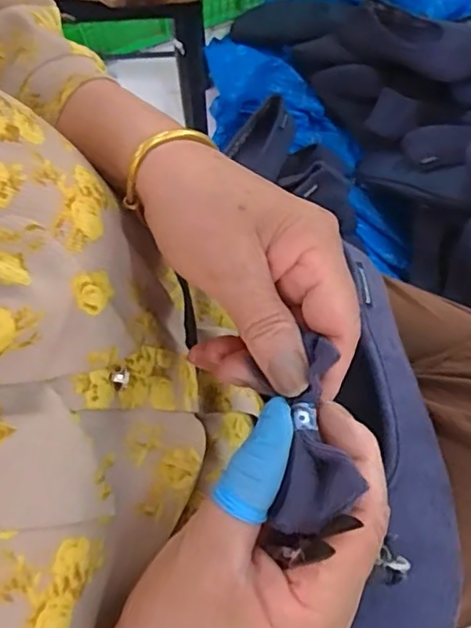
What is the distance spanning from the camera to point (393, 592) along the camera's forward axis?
0.301m

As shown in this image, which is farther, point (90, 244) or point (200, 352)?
point (200, 352)

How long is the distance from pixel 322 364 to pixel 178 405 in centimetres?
9.6

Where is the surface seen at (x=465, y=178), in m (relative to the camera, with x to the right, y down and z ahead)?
(0.350, -0.208, 0.850)

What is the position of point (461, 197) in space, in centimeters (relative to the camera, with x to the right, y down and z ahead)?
(34.2, -17.8, 85.2)

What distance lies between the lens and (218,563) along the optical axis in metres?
0.218

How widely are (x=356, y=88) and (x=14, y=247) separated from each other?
90.0 cm

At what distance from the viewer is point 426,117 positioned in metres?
0.902

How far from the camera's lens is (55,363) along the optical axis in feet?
0.742

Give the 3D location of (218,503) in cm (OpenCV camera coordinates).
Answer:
(-0.6, 6.9, 22.4)

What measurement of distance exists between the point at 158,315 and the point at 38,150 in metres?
0.098

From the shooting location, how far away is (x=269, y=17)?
1.087 meters

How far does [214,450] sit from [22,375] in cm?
14.7

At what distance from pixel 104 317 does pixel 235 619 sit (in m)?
0.121

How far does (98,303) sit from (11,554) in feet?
0.300

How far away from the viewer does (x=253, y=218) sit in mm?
232

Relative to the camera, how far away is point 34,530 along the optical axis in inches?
8.47

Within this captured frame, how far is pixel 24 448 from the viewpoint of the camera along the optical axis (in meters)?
0.214

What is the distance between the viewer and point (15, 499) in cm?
21.1

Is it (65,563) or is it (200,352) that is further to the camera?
(200,352)
